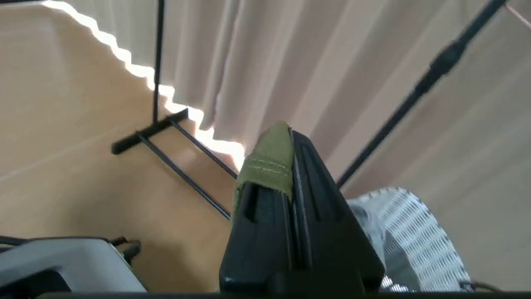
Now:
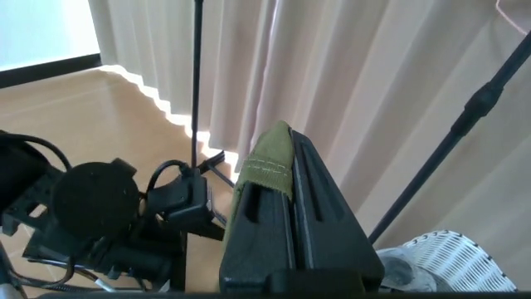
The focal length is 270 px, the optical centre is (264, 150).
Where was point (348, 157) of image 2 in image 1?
[314, 117]
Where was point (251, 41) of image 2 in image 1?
out of view
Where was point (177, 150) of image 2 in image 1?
[138, 105]
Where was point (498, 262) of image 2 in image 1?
[435, 215]
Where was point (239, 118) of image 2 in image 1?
[206, 71]
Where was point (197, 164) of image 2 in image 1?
[159, 118]
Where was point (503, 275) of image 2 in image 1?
[438, 225]
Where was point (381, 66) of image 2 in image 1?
[354, 23]
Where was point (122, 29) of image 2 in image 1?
out of view
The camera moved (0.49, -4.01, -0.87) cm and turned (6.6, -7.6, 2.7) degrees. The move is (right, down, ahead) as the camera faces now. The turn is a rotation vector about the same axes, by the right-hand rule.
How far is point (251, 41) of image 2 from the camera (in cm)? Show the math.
In image 1: out of view, so can't triangulate
Depth by eye ≈ 83.9 cm
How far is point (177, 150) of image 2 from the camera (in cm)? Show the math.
In image 1: (138, 105)
Lens distortion: small
Without the rotation = (138, 105) rotated by (-6.6, 7.6, -2.7) degrees = (179, 143)
Shift in y = 143 - 150 = -7 px, too small to triangulate
Depth by eye ≈ 125.9 cm
